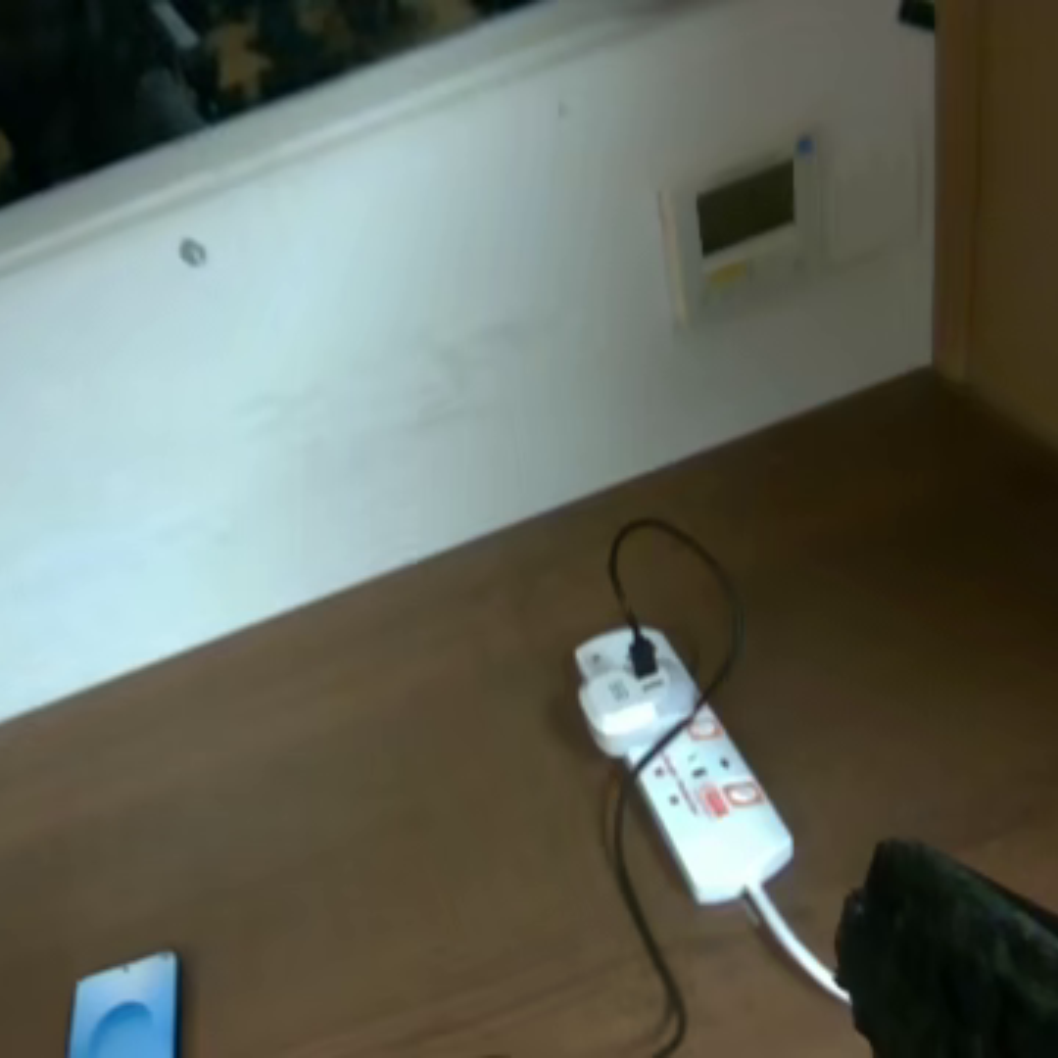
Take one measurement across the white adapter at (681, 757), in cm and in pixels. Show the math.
Actual size ~ 6.5 cm
Edges: (638, 785), (723, 732)
Apparent size = sqrt((723 - 638)**2 + (785 - 732)**2) = 100 px
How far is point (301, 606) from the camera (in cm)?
85.9
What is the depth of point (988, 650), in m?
0.627
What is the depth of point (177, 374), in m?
0.709
